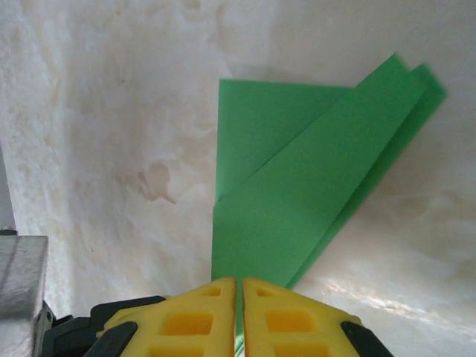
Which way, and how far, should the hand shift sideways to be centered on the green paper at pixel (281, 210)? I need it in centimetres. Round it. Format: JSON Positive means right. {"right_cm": 2}
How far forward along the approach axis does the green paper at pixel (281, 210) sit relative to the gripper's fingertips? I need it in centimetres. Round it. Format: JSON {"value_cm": 4}
